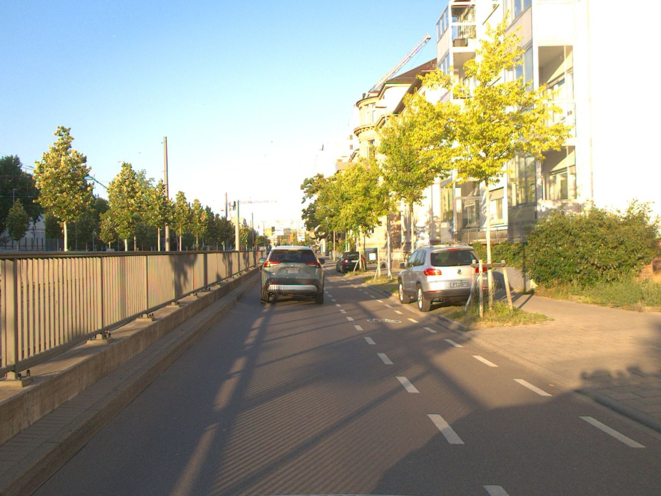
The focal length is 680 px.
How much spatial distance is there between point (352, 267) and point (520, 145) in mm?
31966

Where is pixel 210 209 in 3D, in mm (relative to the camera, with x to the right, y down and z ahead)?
(-13907, -4293, 78119)

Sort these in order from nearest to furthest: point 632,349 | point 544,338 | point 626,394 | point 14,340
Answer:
1. point 14,340
2. point 626,394
3. point 632,349
4. point 544,338

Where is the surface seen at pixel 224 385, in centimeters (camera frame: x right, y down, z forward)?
(-120, 149, 764)

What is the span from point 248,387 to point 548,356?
4698 mm

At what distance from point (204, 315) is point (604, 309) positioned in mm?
8698

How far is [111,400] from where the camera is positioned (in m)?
6.16

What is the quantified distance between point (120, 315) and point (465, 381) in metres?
4.40

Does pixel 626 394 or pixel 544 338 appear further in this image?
pixel 544 338

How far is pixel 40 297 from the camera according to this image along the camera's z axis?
5827 mm

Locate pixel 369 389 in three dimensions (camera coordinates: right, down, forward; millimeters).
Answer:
(437, 1513, 7609)

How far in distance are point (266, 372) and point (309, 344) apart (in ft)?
8.87

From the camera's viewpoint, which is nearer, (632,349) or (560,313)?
(632,349)

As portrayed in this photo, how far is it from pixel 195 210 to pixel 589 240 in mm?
54395

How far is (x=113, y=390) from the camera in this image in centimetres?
659

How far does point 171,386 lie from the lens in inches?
299

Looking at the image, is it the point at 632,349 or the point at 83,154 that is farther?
the point at 83,154

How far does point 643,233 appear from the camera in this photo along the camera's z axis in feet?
57.3

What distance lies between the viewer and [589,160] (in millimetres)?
20844

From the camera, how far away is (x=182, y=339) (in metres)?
10.5

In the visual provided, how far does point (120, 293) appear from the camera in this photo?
28.1 ft

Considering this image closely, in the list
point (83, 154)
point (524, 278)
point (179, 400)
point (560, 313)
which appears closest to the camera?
point (179, 400)

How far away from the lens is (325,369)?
8.79 m
